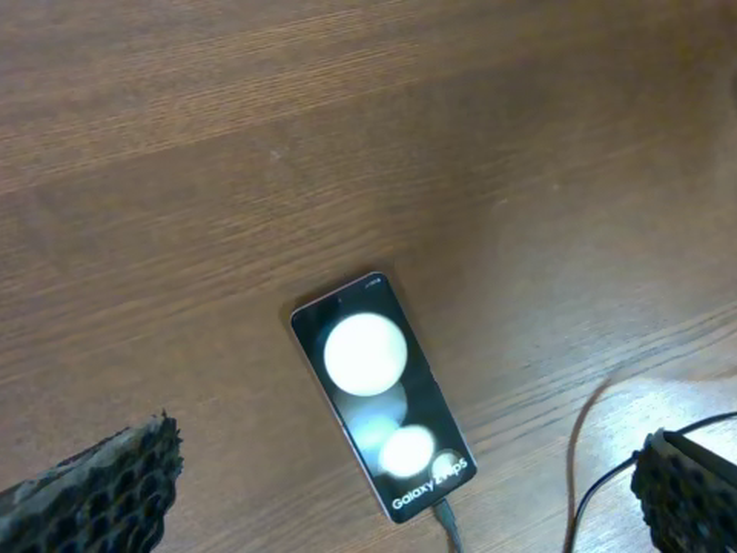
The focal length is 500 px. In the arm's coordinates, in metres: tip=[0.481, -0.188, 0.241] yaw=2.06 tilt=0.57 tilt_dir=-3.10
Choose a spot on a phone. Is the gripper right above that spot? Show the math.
Phone: at (350, 327)
Where the gripper would land: (317, 347)
Offset right in the image ≈ 0.021 m
Offset up in the image ≈ 0.012 m
Image right, in the arm's axes = (cos(yaw), sin(yaw)) = (cos(2.06), sin(2.06)) = (-0.470, 0.883)
Image up, in the arm's axes = (-sin(yaw), cos(yaw)) = (-0.883, -0.470)
Move = offset right × image right + offset up × image up = 0.021 × (-0.470, 0.883) + 0.012 × (-0.883, -0.470) = (-0.020, 0.013) m
Goal = tip + move = (0.481, -0.188) + (-0.020, 0.013) = (0.461, -0.175) m
Length of the move = √((-0.020)² + 0.013²) = 0.024 m
Lined up (within 0.02 m)? 0.024 ≥ 0.02, so no
